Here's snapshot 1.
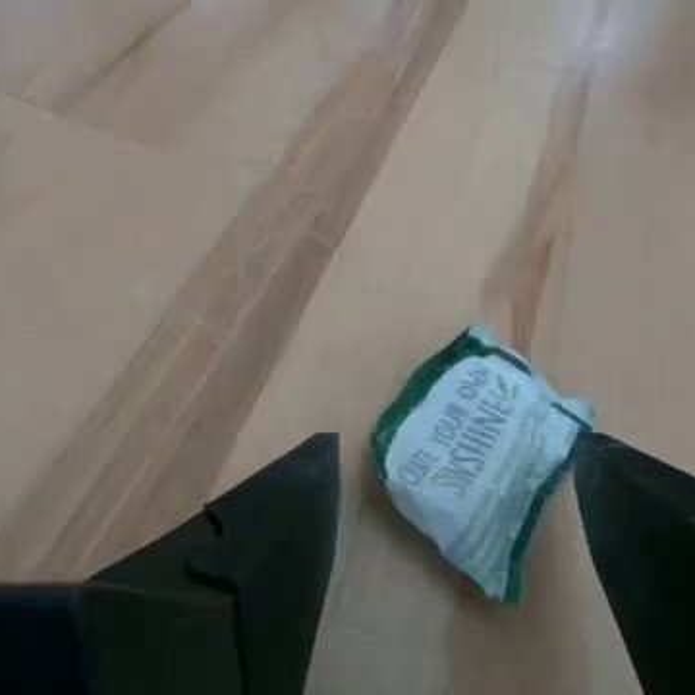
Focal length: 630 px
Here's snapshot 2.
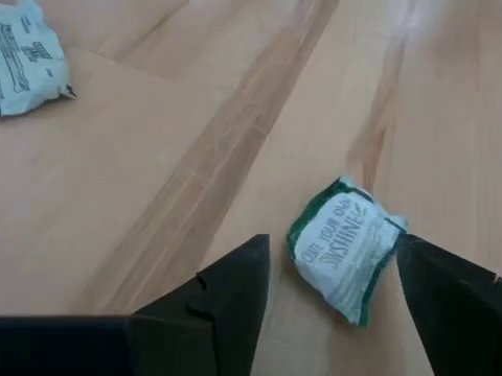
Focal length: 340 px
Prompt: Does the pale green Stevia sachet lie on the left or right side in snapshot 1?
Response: right

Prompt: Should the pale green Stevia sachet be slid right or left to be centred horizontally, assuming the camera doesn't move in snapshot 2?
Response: left

